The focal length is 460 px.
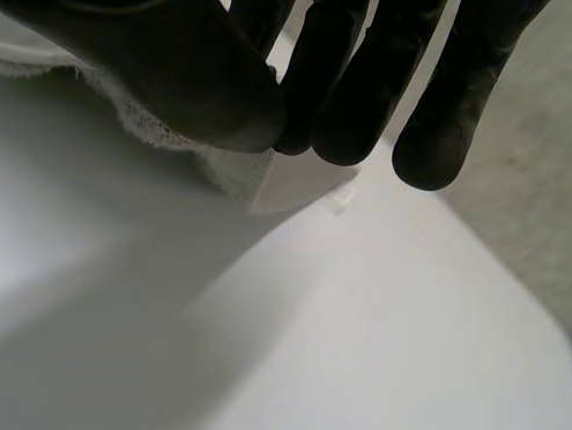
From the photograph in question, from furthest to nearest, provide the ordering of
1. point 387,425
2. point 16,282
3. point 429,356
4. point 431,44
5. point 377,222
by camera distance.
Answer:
point 431,44 > point 377,222 > point 429,356 > point 387,425 > point 16,282

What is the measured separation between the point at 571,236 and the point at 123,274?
0.602 metres

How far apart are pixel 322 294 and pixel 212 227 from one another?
0.092m

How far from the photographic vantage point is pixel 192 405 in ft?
0.672

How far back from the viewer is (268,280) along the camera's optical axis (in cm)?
29.0

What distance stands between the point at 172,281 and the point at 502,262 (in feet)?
1.829

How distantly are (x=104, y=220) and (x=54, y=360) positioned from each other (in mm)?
77

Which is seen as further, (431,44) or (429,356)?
(431,44)

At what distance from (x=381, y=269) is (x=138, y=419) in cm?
25.7

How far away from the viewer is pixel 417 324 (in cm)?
37.6

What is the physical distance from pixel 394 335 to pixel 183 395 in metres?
0.187

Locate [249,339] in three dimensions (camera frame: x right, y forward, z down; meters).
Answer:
(-0.020, 0.250, 0.067)

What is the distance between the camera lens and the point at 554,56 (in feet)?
1.825

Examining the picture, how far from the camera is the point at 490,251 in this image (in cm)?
65.9

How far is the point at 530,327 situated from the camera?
1.845 ft

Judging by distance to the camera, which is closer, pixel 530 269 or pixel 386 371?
pixel 386 371

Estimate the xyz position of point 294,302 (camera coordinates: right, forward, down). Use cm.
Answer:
(0.5, 29.3, 5.5)

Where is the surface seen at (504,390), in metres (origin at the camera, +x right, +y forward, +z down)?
(0.191, 0.406, 0.153)

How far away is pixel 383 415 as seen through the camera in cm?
28.0

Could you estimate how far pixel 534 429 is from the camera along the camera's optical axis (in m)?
0.399

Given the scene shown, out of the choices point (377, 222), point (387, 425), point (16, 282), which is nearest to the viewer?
point (16, 282)

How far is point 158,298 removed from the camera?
9.00 inches

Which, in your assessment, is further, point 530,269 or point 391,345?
point 530,269
